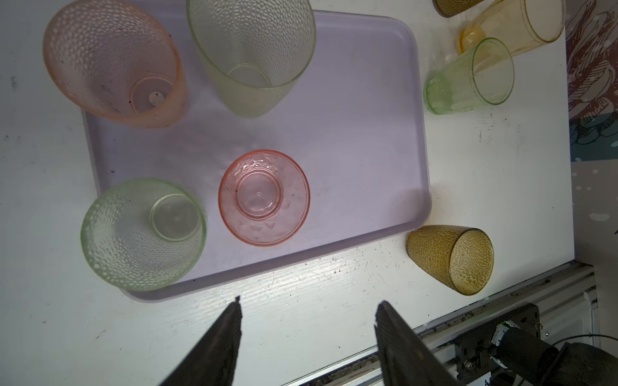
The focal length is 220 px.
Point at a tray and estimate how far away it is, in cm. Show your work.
Location: (346, 122)
Endpoints: (91, 157), (422, 116)
Size in pixels = sqrt((422 - 91)^2 + (157 - 116)^2) = 334 px
Real size ≈ 38.7 cm
Distance = focal length * real size / size in pixels = 220 * 38.7 / 334 = 25.5 cm
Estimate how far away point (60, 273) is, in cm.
19.8
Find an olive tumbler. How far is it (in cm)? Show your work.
Location: (451, 251)
Endpoints: (436, 279), (465, 227)
Size in pixels = sqrt((465 - 436)^2 + (279 - 227)^2) = 60 px
Real size ≈ 6.6 cm
Distance = focal length * real size / size in pixels = 220 * 6.6 / 60 = 24.2 cm
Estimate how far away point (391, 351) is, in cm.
7.9
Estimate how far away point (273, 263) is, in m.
0.254
